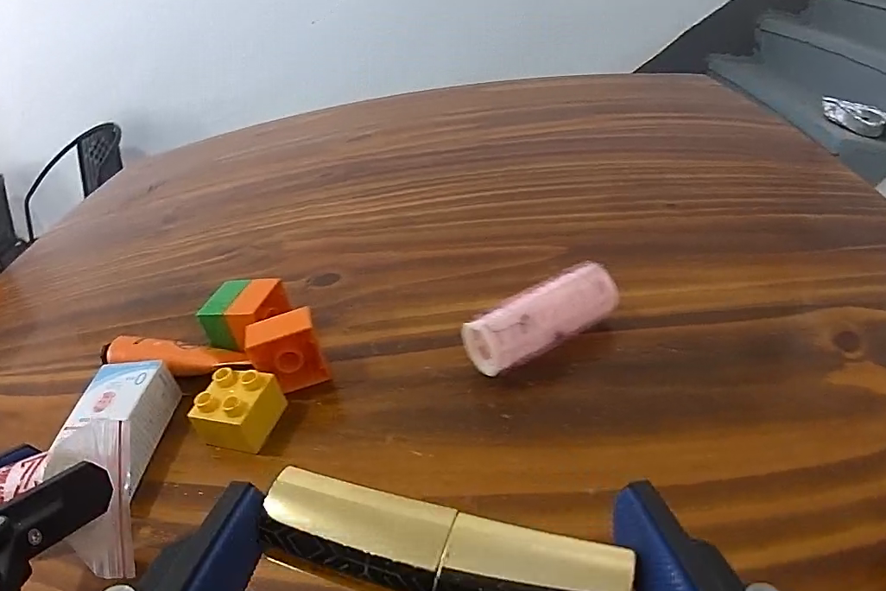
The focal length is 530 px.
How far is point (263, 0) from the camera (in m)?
1.56
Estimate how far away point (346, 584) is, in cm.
10.3
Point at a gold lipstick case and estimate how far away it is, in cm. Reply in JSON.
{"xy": [460, 562], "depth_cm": 9.4}
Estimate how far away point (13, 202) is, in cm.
213.7
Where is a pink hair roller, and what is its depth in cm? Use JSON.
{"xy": [580, 297], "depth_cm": 22.5}
